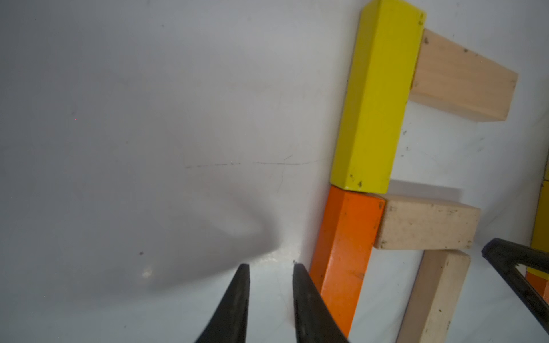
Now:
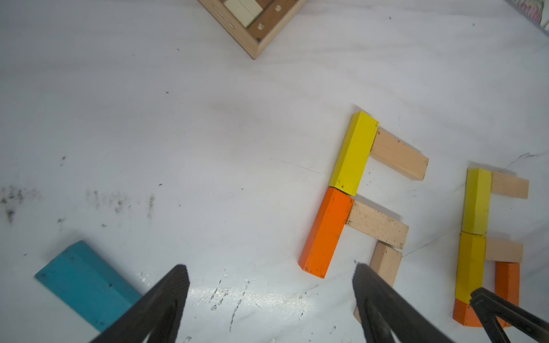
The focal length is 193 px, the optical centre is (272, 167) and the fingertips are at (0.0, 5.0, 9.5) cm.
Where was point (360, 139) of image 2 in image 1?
[389, 67]
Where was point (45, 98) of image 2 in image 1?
out of view
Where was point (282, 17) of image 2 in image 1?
out of view
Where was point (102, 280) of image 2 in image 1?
out of view
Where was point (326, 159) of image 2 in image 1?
[317, 131]
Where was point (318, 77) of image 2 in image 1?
out of view
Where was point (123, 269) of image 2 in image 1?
out of view
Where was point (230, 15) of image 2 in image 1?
out of view
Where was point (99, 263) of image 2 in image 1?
out of view
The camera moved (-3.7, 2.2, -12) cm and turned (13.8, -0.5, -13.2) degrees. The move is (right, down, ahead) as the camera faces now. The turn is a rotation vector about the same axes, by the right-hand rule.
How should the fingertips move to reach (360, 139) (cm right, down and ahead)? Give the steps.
Match in image 1: (389, 67)
Lens distortion: small
Corrected for the turn = (389, 67) rotated by (-13.8, 0.5, 13.2) degrees = (396, 146)
Parallax in x = 396 - 360 = 36 px
Pixels from centre = 396 - 272 = 124 px
Depth = (focal length * move right - pixels from centre * move ahead) / parallax = (193 * (-3.7) - 124 * (-12)) / 36 = (-714.1 - (-1488)) / 36 = 773.9 / 36 = 21.5 cm
Right of the camera ~ 10.0 cm
Down from the camera ~ -2.9 cm
Offset = (right, down, depth) - fingertips = (10.0, -2.9, 21.5) - (0.0, 5.0, 9.5) = (10.0, -7.9, 12.0) cm
Is that point where the fingertips would close? no
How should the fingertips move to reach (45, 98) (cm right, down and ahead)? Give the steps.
Match in image 1: out of view, so can't triangulate
Depth ~ 15.8 cm
Right of the camera ~ -18.6 cm
Down from the camera ~ -5.3 cm
Offset = (right, down, depth) - fingertips = (-18.6, -5.3, 15.8) - (0.0, 5.0, 9.5) = (-18.6, -10.3, 6.3) cm
Is that point where the fingertips would close? no
